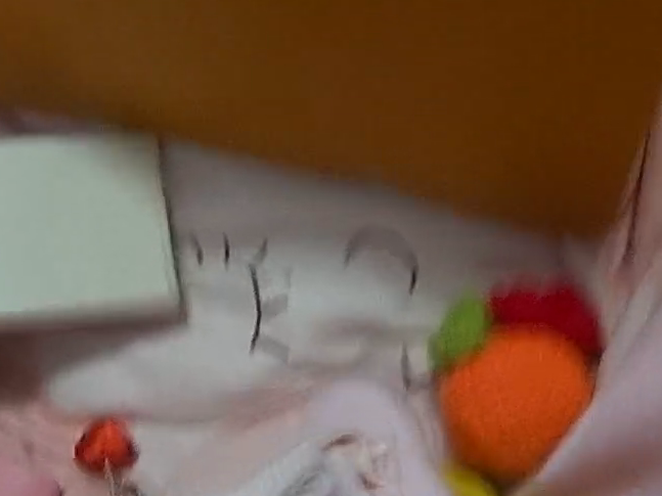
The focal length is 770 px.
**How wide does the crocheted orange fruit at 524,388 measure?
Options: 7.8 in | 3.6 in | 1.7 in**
1.7 in

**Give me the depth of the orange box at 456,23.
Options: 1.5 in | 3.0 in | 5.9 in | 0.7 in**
5.9 in

